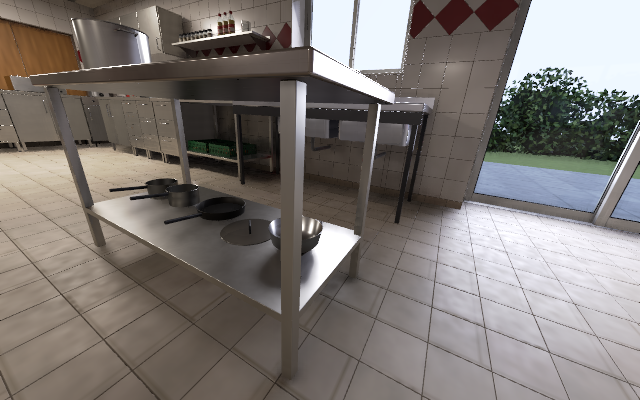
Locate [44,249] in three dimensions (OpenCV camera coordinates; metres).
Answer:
(-1.531, 0.275, 1.254)

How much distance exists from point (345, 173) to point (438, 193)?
1.02 m

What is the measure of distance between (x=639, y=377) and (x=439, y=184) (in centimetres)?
165.5

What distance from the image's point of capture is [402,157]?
2.34m

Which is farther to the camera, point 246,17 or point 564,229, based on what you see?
point 246,17

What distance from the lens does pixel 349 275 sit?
3.852 ft

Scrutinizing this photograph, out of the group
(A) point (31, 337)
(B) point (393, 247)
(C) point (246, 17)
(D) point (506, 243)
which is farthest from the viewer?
(C) point (246, 17)

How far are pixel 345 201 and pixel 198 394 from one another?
5.902 ft

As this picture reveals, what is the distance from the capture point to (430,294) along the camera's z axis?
1.09 meters

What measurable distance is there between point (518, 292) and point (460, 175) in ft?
4.12

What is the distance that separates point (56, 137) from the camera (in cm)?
386.3

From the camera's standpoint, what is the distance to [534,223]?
199.0cm

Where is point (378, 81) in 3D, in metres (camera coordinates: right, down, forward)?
(0.583, -1.181, 2.250)

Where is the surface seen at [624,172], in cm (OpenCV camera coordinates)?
(247.2, -22.3, 183.3)

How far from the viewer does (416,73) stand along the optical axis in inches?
81.78

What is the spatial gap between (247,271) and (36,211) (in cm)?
206.6

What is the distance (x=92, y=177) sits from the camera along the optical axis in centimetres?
254.1

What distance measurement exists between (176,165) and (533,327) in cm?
395.3

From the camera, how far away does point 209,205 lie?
4.308 ft

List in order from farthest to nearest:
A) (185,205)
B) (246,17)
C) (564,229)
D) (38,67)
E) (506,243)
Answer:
1. (38,67)
2. (246,17)
3. (564,229)
4. (506,243)
5. (185,205)

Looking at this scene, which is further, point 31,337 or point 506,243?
point 506,243

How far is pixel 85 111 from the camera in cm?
408.9
